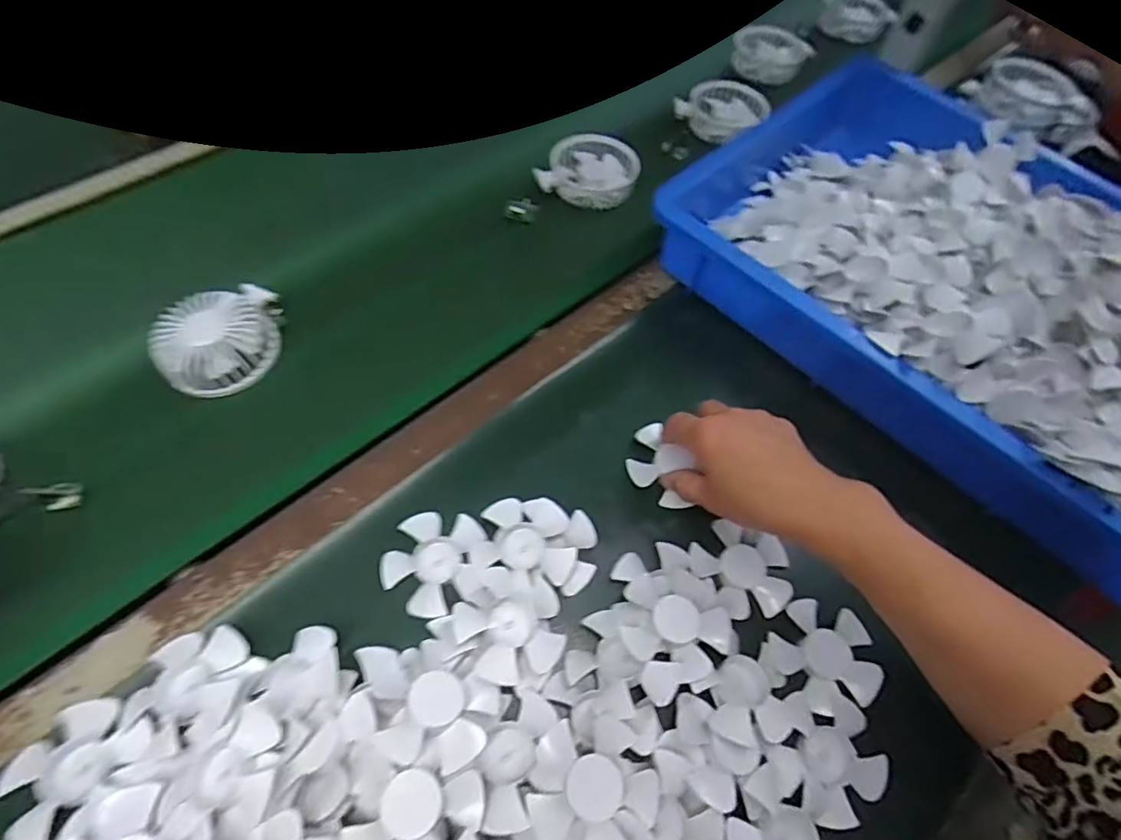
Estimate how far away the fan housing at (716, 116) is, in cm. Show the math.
Endpoints: (690, 131), (760, 92)
True span ≈ 9.5 cm
Span in the image = √((760 - 690)² + (131 - 92)²) = 80 px
Focal length ≈ 570 px
Depth = focal length × true span / span in the image = 570 × 9.5 / 80 = 67.7 cm
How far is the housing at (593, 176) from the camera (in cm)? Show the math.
Endpoints: (531, 171), (641, 171)
True span ≈ 11.8 cm
Span in the image = 641 - 531 = 110 px
Depth = focal length × true span / span in the image = 570 × 11.8 / 110 = 61.1 cm
